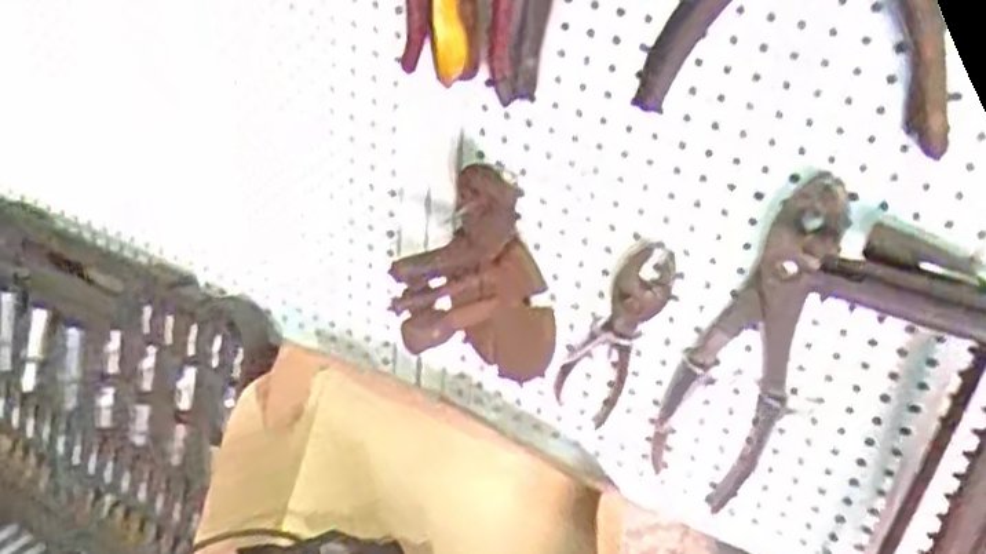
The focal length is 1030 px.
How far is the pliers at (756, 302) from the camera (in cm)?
60.3
